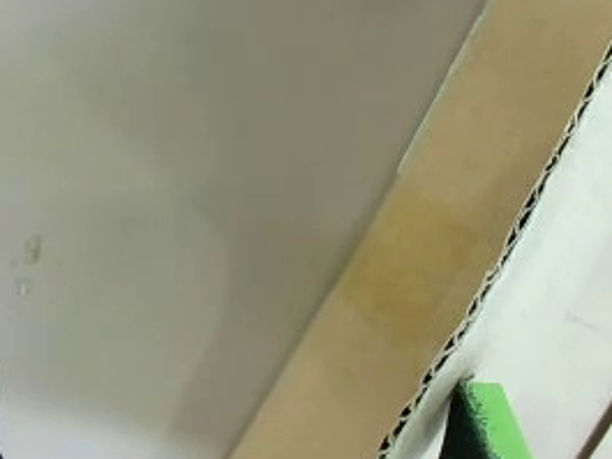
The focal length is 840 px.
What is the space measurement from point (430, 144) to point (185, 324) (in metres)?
0.12

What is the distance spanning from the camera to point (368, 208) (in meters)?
0.33

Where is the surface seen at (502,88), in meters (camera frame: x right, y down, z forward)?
(0.073, -0.051, 0.301)

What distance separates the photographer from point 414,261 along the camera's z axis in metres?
0.30

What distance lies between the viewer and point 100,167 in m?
0.27

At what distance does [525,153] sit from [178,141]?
0.393 feet

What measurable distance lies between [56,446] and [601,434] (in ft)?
0.99

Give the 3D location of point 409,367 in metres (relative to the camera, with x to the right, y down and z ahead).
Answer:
(0.037, 0.048, 0.290)

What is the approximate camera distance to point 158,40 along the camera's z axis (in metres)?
0.26

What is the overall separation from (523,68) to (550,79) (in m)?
0.01

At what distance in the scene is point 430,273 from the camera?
298mm

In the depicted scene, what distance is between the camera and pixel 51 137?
258 millimetres

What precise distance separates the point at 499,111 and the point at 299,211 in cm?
8.3

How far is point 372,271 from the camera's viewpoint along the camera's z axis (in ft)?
1.05

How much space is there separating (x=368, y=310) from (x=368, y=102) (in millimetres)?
77

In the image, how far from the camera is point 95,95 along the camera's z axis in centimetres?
26.0

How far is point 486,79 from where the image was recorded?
30.8 cm

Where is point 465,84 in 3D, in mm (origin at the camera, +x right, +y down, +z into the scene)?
(62, -55, 315)
